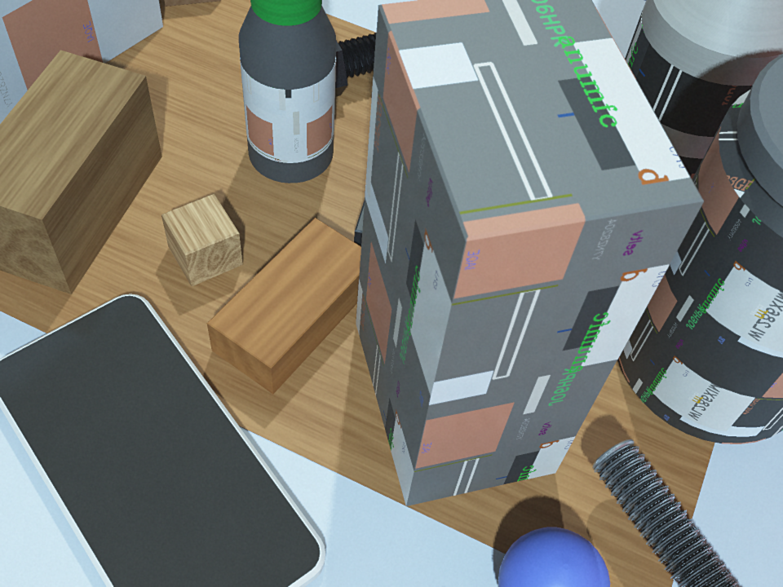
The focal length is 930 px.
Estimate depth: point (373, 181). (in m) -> Around 0.319 metres.
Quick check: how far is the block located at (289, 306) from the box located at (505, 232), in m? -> Around 0.180 metres.
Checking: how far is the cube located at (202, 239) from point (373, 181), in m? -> Around 0.114 metres.
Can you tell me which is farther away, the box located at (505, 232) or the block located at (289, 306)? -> The block.
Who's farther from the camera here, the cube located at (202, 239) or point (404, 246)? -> The cube located at (202, 239).
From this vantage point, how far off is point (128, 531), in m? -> Around 0.348 metres.
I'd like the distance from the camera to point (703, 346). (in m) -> Around 0.345 metres.
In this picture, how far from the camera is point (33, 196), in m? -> Around 0.375 metres.
